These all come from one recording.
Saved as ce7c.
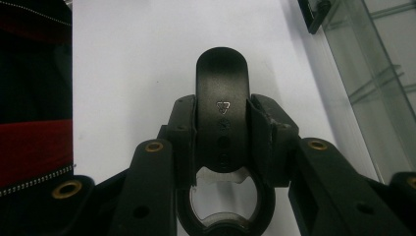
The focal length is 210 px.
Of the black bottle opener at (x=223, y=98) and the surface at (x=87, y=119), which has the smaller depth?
the black bottle opener at (x=223, y=98)
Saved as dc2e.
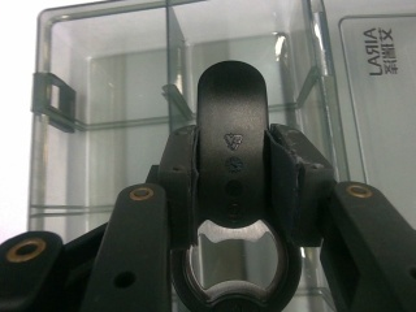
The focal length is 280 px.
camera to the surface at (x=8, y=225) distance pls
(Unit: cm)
Close to 16.5 cm.
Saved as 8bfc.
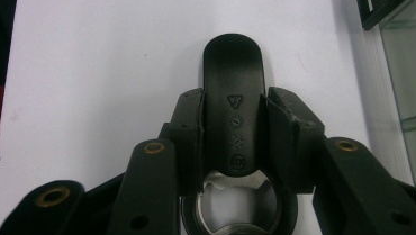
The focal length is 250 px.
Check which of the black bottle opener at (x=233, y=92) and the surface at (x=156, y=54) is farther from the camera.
the surface at (x=156, y=54)
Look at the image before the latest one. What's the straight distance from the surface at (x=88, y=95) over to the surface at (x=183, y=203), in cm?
Best guess: 13.0 cm.
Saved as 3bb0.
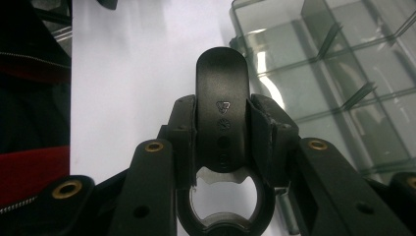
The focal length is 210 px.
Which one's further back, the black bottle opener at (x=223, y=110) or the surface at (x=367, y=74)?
Looks like the surface at (x=367, y=74).
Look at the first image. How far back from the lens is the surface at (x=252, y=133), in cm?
Approximately 9.1 cm.
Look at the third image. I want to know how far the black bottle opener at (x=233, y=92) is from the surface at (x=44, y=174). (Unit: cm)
Straight line: 9.0 cm.
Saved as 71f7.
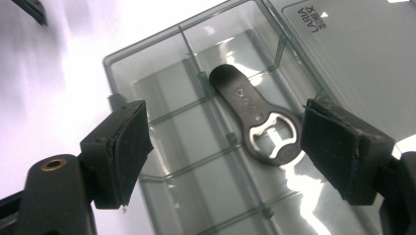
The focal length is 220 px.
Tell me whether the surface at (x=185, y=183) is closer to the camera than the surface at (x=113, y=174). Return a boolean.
false
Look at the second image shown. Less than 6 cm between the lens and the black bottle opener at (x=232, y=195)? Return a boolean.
false
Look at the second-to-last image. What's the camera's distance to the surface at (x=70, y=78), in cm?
Estimated at 36.1 cm.
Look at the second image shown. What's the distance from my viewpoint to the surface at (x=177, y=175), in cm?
It's about 7.4 cm away.
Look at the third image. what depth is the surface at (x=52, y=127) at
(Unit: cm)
11.4 cm or so.
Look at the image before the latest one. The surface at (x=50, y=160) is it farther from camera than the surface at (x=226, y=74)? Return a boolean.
true
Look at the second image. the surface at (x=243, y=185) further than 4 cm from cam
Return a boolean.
true
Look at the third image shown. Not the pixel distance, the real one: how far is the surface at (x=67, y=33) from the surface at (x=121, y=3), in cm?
Approximately 3.1 cm.
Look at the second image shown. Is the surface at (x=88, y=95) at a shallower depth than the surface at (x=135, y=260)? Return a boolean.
false
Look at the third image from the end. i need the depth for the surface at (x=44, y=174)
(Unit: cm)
Around 10.9 cm.
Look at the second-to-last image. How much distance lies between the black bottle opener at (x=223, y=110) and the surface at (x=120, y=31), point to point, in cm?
It comes to 20.3 cm.
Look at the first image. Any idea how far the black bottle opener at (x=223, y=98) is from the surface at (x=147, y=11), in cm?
Around 11.5 cm, point to point.
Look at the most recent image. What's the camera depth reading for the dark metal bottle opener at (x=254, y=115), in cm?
17.4 cm or so.
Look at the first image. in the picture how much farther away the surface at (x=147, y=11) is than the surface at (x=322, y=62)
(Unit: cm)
The surface at (x=147, y=11) is 3.7 cm farther back.
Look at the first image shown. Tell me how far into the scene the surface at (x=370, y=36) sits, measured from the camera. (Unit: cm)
Its depth is about 9.0 cm.
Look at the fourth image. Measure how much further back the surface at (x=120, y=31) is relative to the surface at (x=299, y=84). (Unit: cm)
My estimate is 6.0 cm.
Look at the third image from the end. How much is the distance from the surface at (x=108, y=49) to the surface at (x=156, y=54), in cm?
That's roughly 2.4 cm.
